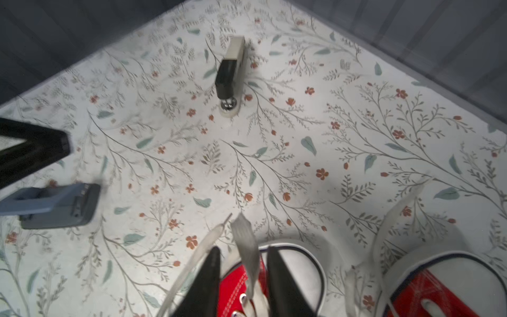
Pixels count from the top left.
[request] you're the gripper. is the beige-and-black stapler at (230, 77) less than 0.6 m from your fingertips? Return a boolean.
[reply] True
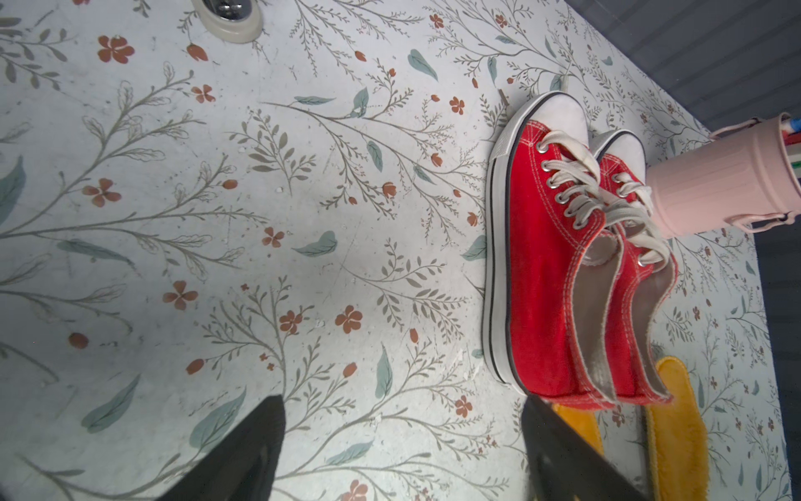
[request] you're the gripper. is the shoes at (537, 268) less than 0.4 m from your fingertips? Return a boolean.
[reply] True
